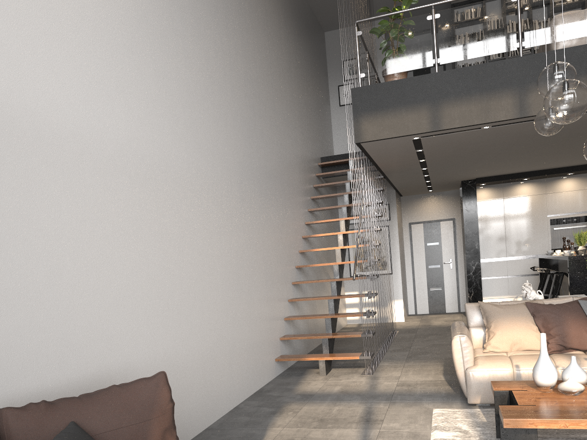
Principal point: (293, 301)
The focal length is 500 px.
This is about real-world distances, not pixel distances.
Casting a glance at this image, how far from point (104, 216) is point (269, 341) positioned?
122 inches

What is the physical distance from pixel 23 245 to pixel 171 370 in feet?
5.25

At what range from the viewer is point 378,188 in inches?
312

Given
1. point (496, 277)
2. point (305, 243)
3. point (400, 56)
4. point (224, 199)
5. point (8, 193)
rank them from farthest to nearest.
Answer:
point (496, 277) > point (305, 243) > point (400, 56) > point (224, 199) > point (8, 193)

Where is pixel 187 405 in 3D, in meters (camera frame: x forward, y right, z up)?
(4.09, -0.86, -0.85)

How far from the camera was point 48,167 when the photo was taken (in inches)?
110

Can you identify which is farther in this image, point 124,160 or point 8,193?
point 124,160

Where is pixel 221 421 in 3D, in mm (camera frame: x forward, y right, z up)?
(4534, -650, -1083)

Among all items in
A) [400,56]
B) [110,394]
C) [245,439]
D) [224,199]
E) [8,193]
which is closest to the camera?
[110,394]

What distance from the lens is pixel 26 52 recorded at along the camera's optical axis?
8.85 ft

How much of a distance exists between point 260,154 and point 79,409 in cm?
458

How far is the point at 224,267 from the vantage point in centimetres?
494

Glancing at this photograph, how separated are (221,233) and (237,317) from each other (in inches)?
34.3

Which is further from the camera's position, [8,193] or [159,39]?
[159,39]

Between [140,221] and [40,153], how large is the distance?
943mm

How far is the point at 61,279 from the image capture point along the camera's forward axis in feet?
9.33

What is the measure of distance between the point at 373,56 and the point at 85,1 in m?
3.34

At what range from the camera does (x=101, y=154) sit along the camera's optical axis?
3.24 m

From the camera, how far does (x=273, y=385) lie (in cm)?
571

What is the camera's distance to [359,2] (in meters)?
6.95

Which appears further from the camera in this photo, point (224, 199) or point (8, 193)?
point (224, 199)

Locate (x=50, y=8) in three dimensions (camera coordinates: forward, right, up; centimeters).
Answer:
(288, -140, 168)

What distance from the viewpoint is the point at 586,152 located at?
10.8ft
